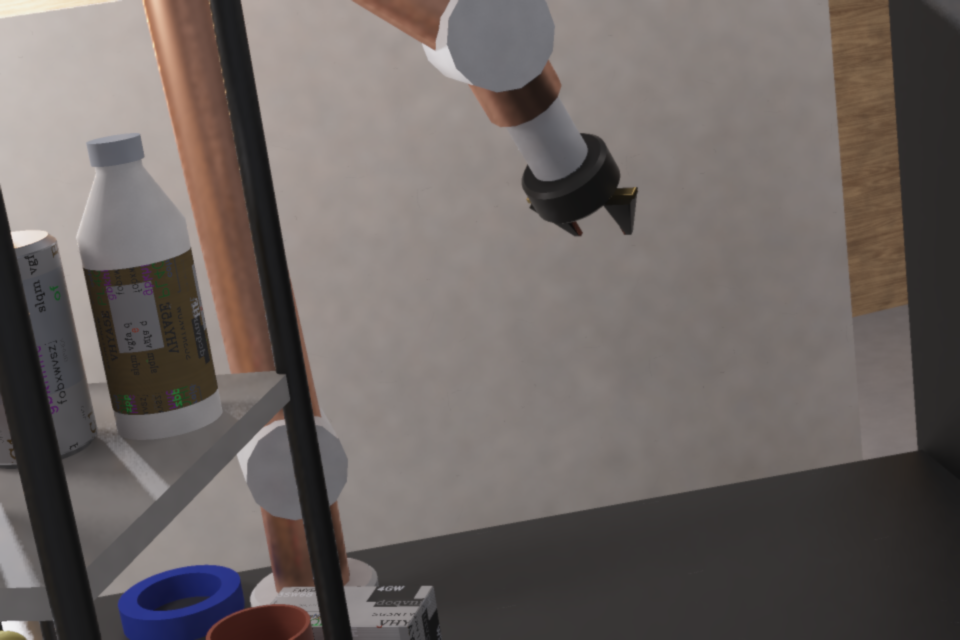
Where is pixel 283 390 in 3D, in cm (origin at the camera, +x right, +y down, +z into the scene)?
(-12.2, 4.4, 95.2)

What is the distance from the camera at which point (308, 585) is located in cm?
129.4

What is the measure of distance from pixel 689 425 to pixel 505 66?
693 mm

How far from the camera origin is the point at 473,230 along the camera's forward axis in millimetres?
1645

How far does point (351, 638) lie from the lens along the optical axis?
1.013 m

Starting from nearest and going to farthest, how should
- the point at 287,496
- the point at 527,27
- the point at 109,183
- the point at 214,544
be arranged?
the point at 109,183 < the point at 527,27 < the point at 287,496 < the point at 214,544

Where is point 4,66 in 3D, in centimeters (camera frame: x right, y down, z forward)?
(-47.8, -25.5, 154.2)

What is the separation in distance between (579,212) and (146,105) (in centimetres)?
54.1

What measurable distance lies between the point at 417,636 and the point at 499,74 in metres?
0.427

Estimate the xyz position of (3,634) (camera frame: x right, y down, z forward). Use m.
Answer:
(-0.402, 0.266, 1.295)

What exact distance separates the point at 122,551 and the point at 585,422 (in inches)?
40.24

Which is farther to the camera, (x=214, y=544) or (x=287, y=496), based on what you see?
(x=214, y=544)

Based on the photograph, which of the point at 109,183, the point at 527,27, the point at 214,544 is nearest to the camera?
the point at 109,183

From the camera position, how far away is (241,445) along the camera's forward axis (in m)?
0.883

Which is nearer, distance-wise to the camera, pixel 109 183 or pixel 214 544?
pixel 109 183

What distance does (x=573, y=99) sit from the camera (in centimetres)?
162.3

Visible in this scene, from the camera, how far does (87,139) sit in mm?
1570

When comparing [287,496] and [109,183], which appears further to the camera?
[287,496]

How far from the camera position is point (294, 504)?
1260mm

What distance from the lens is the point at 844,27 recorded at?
3.999 m

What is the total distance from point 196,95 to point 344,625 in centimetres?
43.2

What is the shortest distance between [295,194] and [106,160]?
2.526 feet

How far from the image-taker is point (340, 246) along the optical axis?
1.631 metres
